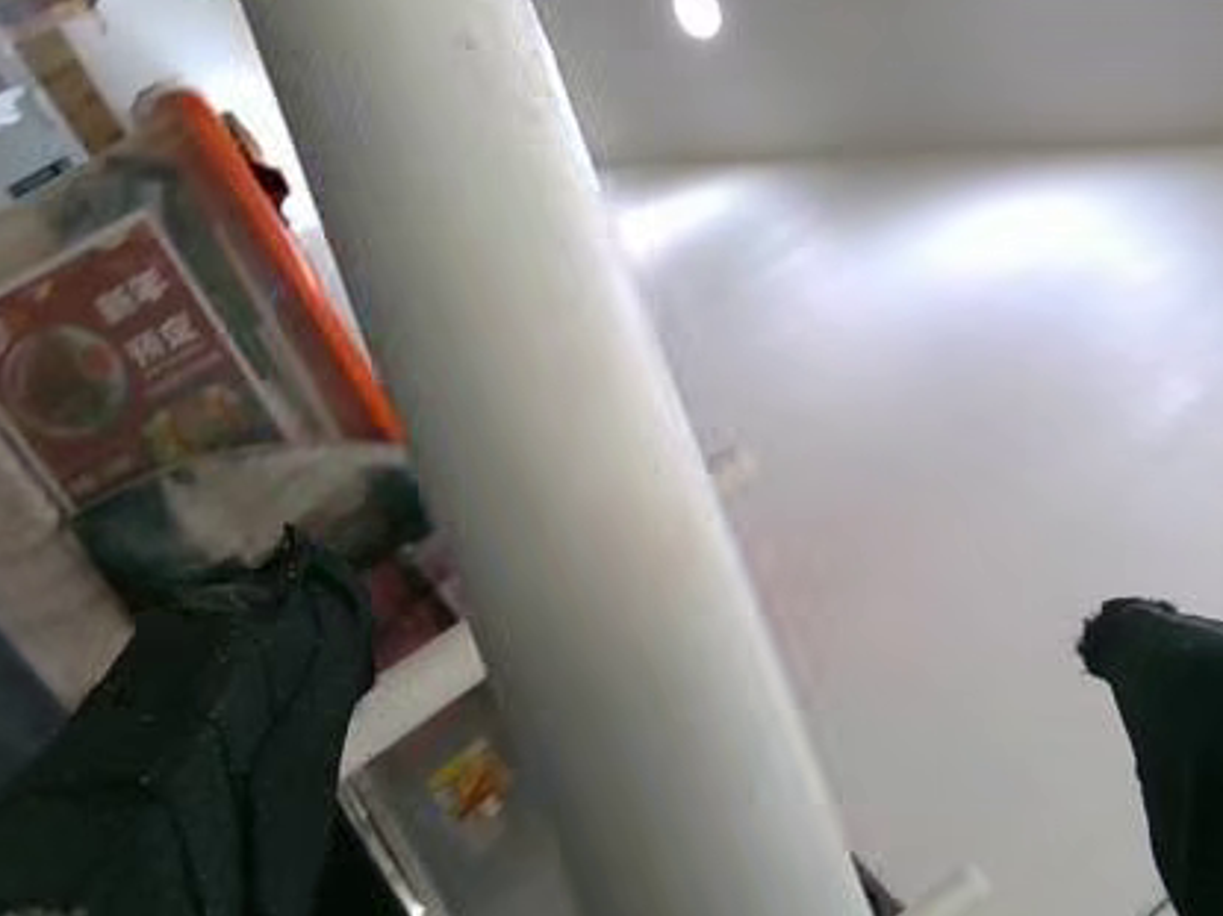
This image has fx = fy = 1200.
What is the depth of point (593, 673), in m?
0.084
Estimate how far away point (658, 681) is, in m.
0.084
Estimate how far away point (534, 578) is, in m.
0.091
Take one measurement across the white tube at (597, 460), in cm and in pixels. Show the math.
Actual size ≈ 2.2 cm
Endpoints: (440, 519), (686, 427)
Apparent size = √((686 − 440)² + (519 − 427)²) = 263 px
